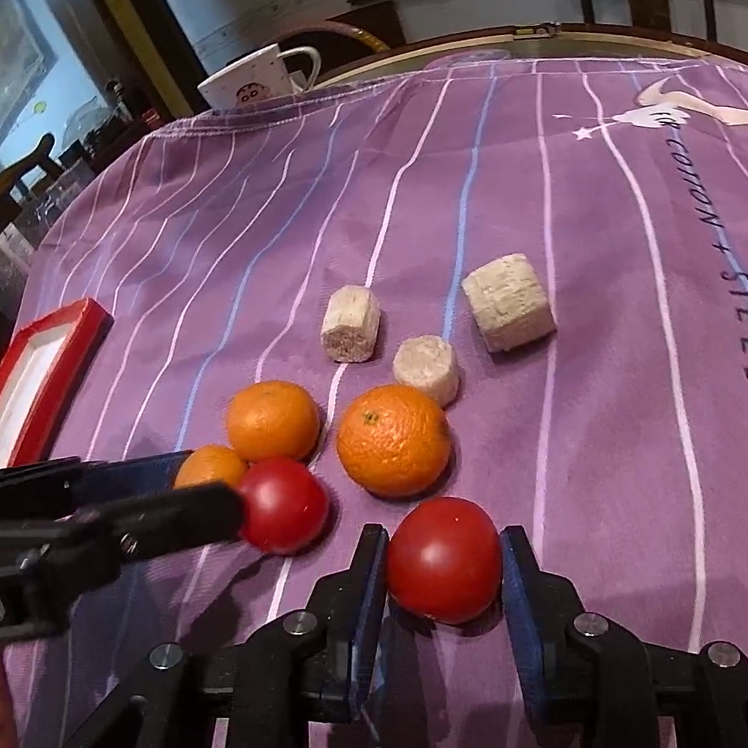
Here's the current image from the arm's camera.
The orange @ (394,446) is roughly thirty-five millimetres across.
The picture puts the white mug @ (252,79) at a depth of three hundred forty-three millimetres.
In the real scene, the white mug @ (252,79) and the orange @ (394,446) are separated by four hundred sixty-three millimetres, point to point.
Out of the orange @ (394,446) and the red tomato @ (443,561), the one further from the camera is the orange.
